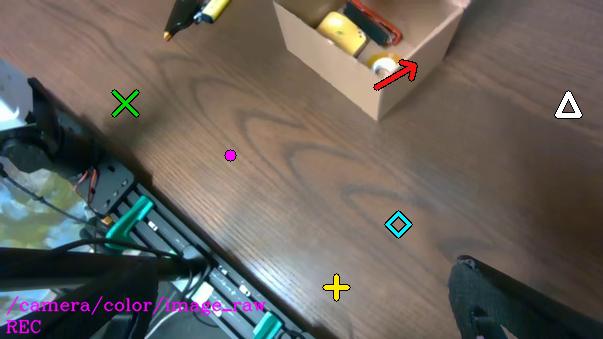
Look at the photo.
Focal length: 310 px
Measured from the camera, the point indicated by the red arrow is 36 cm away.
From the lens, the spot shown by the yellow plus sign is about 37 cm away.
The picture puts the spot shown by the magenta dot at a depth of 45 cm.
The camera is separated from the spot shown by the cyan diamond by 38 cm.
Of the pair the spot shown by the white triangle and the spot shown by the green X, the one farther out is the spot shown by the green X.
